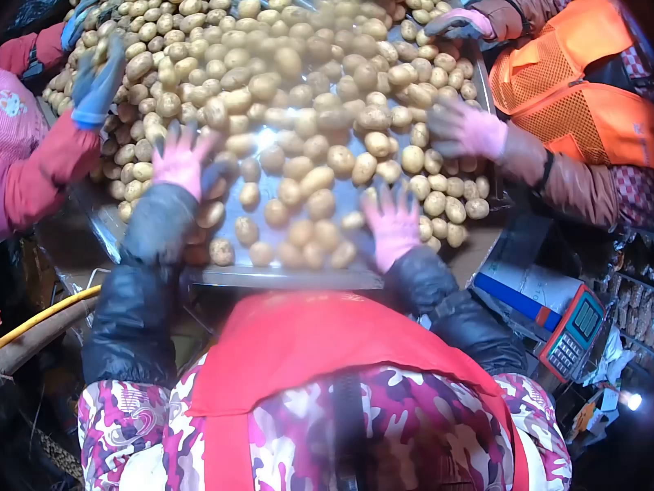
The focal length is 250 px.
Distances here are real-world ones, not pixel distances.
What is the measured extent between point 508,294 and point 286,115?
3.134 feet

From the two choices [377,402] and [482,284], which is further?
[482,284]

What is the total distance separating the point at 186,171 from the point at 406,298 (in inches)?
15.47

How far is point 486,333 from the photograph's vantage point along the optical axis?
28.1 centimetres

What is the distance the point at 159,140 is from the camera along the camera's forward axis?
1.053ft

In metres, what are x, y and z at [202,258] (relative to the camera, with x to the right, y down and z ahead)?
(-0.235, 0.026, 0.436)

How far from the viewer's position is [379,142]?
41.2 centimetres

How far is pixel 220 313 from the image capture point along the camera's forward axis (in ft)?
2.13

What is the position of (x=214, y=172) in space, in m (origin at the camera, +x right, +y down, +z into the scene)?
(-0.183, -0.119, 0.370)

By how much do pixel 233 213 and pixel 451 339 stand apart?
17.02 inches

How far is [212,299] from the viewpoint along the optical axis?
0.67 metres

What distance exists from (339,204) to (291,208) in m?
0.10

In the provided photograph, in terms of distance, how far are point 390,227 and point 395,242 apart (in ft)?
0.09

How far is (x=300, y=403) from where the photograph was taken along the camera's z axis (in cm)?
13.3

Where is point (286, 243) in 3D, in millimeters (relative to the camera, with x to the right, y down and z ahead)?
(-74, -4, 454)

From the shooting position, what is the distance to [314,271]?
0.47 metres

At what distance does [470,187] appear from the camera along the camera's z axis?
479mm

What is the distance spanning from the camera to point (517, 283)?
0.79m

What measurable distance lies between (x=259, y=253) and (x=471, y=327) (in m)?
0.37
